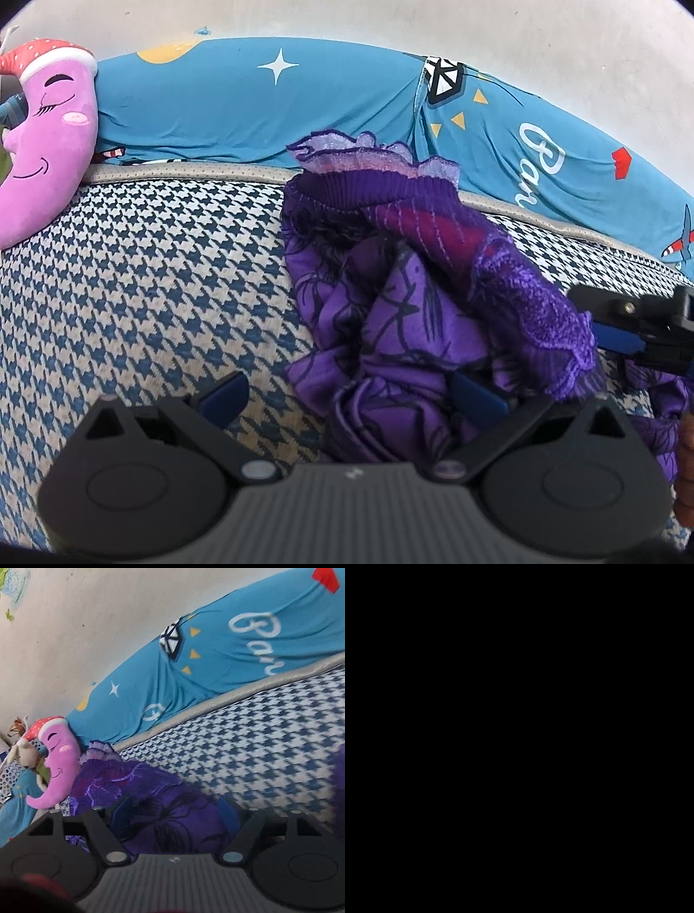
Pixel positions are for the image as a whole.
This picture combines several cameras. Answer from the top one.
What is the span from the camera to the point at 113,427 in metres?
0.071

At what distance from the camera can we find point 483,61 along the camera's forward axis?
355 millimetres

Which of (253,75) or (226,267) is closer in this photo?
(226,267)

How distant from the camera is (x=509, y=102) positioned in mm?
331

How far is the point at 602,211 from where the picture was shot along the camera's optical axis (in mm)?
394

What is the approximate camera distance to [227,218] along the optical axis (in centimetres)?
29.7

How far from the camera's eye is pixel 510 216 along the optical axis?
0.387 metres

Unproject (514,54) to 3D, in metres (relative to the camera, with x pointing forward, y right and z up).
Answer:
(0.338, 0.244, 0.370)

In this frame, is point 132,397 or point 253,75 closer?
point 132,397

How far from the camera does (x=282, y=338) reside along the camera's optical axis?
0.223 m

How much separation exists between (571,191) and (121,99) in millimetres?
670

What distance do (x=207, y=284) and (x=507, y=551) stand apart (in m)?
0.258

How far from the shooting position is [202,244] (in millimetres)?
269

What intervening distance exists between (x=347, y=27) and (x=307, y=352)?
1.431ft

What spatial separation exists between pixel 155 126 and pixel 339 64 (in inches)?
10.21

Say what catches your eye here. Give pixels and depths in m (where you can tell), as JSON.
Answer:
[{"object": "pink moon-shaped plush", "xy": [48, 139]}, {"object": "teal printed sheet", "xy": [243, 104], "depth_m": 0.330}, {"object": "blue-and-white houndstooth bed cover", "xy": [152, 269], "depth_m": 0.242}, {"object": "crumpled purple garment", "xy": [404, 304]}]

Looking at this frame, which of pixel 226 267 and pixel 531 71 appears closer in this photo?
pixel 226 267

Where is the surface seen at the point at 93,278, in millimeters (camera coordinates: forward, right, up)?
(225, -238, 18)
